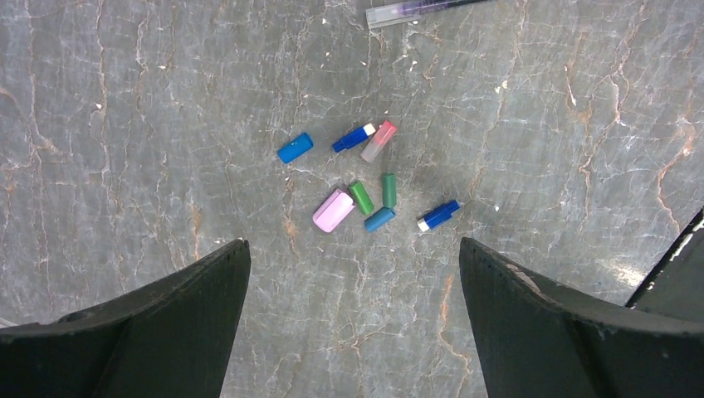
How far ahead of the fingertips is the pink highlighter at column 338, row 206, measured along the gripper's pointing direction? 126 mm forward.
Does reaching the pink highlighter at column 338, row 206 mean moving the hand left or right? Should be left.
